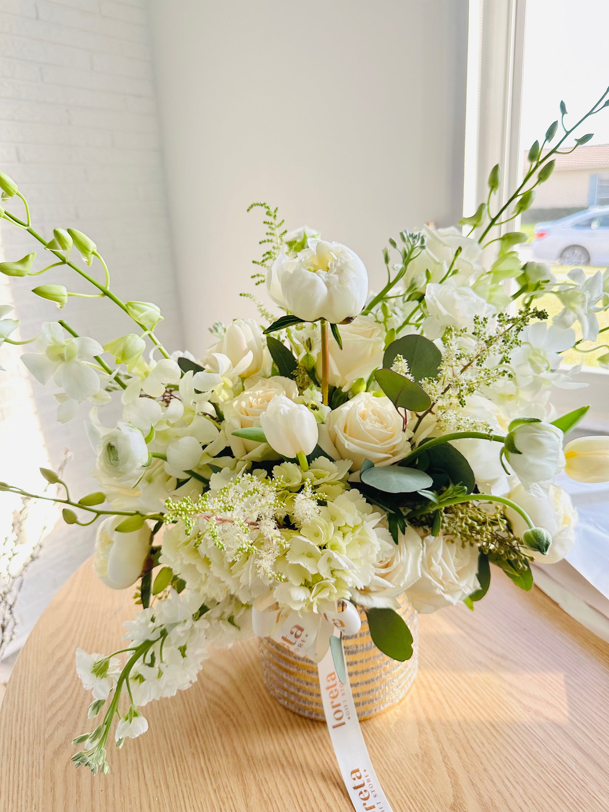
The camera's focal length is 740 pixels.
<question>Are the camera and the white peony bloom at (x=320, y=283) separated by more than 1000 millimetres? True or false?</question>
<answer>False</answer>
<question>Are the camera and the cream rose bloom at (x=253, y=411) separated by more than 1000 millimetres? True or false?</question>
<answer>False</answer>
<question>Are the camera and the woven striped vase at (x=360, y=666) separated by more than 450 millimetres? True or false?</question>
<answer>True</answer>
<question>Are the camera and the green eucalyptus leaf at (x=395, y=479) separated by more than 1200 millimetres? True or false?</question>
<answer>False</answer>
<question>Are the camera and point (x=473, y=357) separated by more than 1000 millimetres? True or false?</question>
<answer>False</answer>
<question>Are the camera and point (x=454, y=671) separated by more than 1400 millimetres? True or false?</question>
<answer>False</answer>
